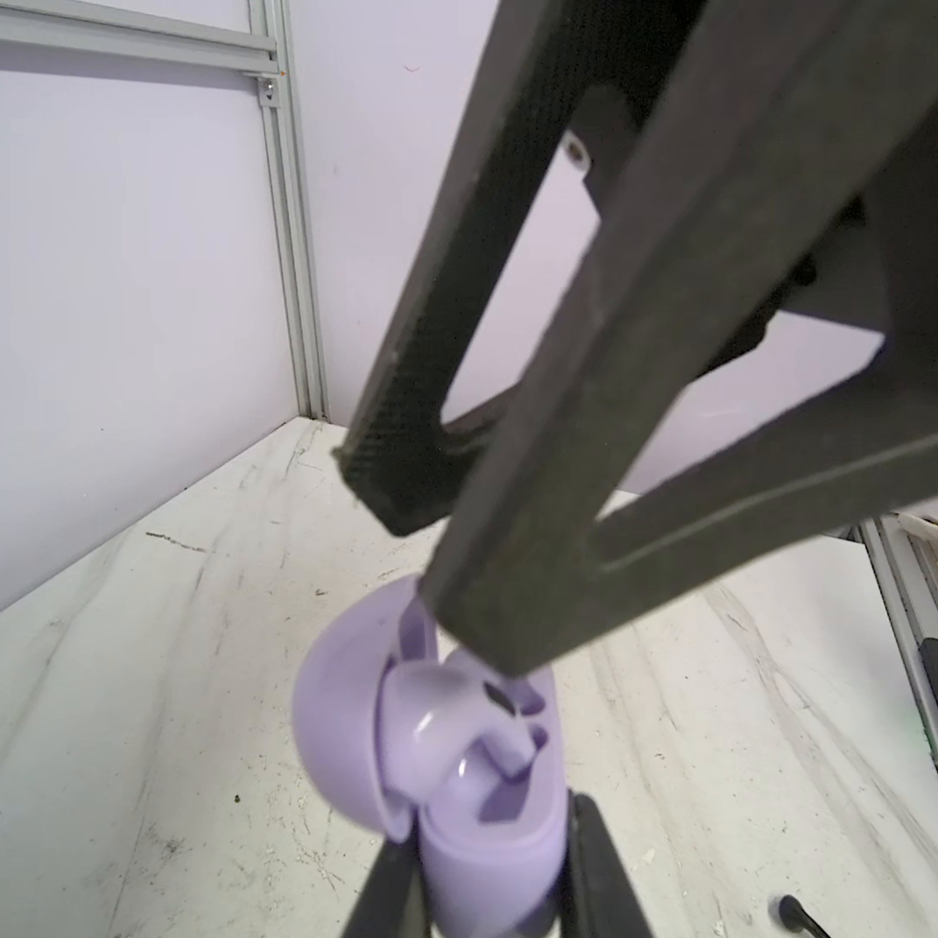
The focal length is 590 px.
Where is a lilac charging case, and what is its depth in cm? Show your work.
Location: (430, 743)
Edges: (338, 617), (558, 875)
Size in pixels = sqrt((558 - 338)**2 + (875 - 617)**2) = 339 px
Real size ~ 4.7 cm
Depth = focal length * real size / size in pixels = 590 * 4.7 / 339 = 8.2 cm
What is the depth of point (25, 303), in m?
0.480
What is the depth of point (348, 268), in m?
0.759
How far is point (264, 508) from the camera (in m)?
0.622
